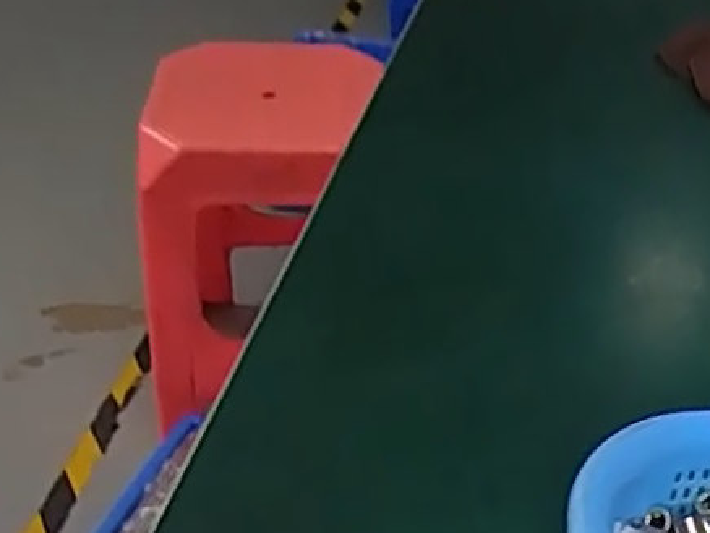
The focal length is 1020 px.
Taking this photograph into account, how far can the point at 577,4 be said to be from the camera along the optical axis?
1084 millimetres

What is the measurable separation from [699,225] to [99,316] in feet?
4.364

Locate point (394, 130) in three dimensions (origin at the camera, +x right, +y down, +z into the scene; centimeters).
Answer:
(2.6, -8.0, 62.9)

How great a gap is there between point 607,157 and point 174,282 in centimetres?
81.5

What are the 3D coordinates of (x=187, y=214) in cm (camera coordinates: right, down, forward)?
(-19.8, -5.8, 130.9)

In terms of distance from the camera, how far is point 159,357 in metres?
1.471

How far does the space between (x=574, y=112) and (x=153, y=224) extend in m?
0.718

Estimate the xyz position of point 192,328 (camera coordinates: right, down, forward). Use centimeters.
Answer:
(-21.2, 8.6, 141.6)

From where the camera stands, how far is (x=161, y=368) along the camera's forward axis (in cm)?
150.0

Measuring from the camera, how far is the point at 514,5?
1031 millimetres

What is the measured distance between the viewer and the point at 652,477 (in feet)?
0.995

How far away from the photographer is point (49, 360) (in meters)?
1.716

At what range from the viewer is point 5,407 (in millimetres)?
1707

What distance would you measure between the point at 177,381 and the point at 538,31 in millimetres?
732

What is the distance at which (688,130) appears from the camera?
69.5cm

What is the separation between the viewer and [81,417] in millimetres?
1668
